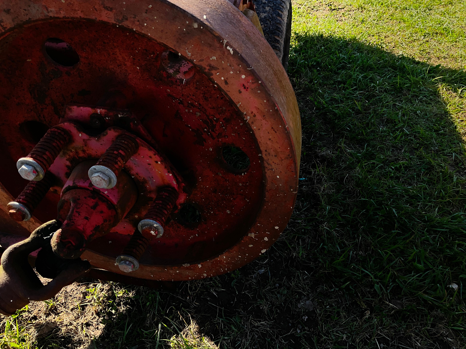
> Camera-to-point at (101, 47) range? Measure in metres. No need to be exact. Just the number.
0.73
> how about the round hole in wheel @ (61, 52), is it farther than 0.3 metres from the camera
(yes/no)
Yes.
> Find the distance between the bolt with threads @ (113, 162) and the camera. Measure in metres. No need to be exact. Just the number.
0.67
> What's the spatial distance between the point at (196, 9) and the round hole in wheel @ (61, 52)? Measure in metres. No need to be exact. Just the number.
0.26
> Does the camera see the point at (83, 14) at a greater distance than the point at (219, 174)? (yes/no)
No.
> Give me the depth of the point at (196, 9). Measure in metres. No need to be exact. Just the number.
0.65
